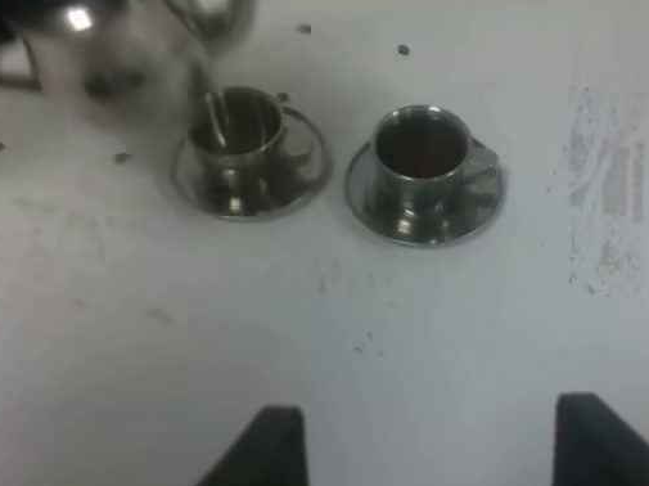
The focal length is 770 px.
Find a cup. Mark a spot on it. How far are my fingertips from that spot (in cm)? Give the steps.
Where the fingertips would meet: at (420, 440), depth: about 12.0 cm
Cup: at (428, 158), depth: about 44.9 cm
Ahead = object depth - fingertip depth = 44.9 - 12.0 = 32.9 cm
Right of the fingertips: about 1.7 cm
Down from the fingertips: about -7.9 cm
Straight-line distance = sqrt(ahead^2 + right^2 + down^2) = sqrt(32.9^2 + 1.7^2 + (-7.9)^2) = 33.9 cm
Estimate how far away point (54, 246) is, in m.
0.439
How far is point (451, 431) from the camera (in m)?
0.373
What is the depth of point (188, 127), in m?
0.445
